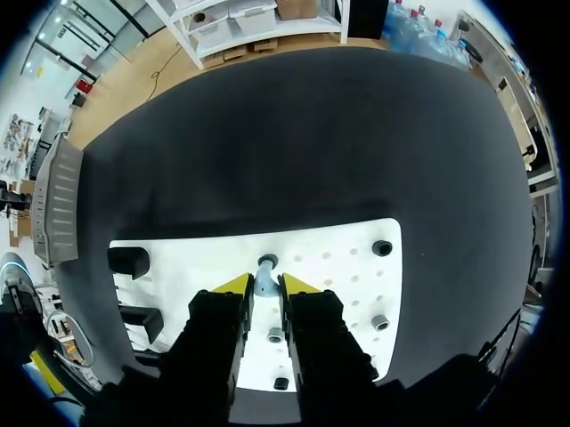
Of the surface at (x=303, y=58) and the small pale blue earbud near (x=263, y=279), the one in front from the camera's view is the small pale blue earbud near (x=263, y=279).
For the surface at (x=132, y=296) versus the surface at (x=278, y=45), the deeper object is the surface at (x=278, y=45).
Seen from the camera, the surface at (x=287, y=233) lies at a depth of 0.130 meters.
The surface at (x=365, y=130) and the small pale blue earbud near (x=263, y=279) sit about 0.138 meters from each other.
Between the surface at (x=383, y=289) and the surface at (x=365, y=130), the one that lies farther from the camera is the surface at (x=365, y=130).
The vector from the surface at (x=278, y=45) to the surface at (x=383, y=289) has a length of 1.560 meters.
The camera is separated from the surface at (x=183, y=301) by 0.138 meters.
